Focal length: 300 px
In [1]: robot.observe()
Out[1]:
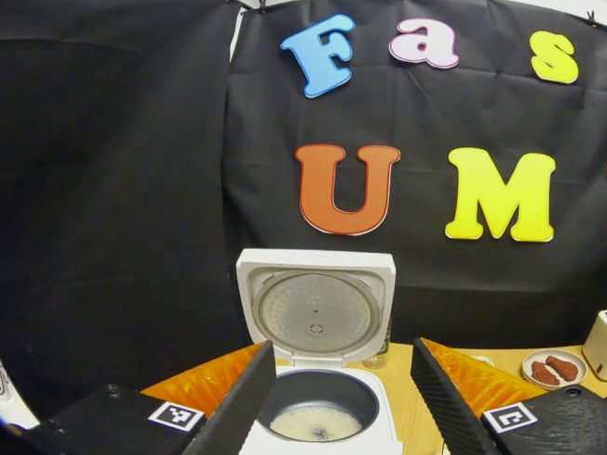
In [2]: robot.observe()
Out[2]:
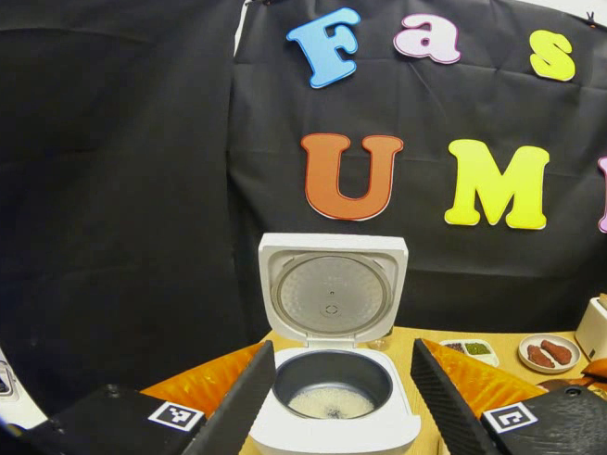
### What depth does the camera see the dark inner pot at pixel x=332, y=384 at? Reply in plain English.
Roughly 492 millimeters from the viewpoint.

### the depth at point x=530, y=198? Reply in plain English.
Around 684 millimeters.

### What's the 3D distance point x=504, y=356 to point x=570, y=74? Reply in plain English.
approx 1017 millimeters

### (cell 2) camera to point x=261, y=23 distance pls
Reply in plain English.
844 millimeters from the camera.

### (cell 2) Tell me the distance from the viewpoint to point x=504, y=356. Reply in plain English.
542 millimeters or so.

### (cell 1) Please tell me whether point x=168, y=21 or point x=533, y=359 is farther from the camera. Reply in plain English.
Farther: point x=168, y=21

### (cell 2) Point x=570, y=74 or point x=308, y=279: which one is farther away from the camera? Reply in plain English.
Point x=570, y=74 sits farther back.

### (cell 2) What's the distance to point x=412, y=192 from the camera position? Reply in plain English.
Maybe 810 millimeters.

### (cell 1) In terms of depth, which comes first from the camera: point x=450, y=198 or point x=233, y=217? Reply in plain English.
Point x=450, y=198 is closest.

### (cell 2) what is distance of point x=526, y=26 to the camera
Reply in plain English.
It's 545 millimeters away.

